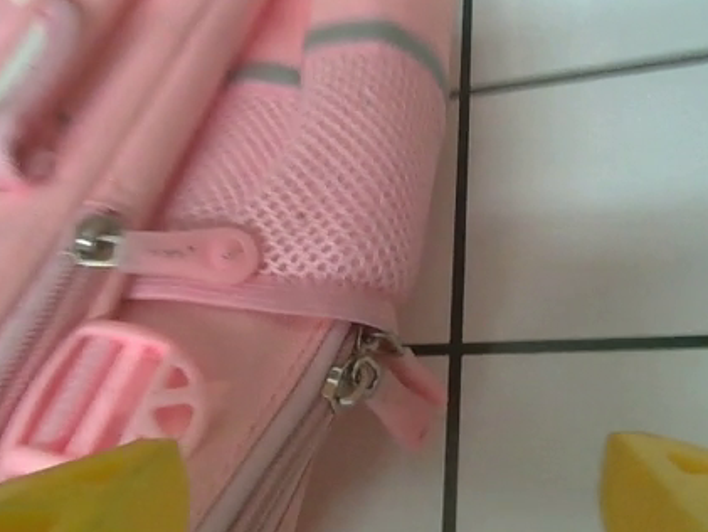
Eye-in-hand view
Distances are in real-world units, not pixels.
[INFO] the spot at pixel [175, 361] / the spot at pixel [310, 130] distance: 64 mm
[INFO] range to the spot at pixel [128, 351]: 143 mm
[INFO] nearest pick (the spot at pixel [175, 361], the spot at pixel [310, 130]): the spot at pixel [175, 361]
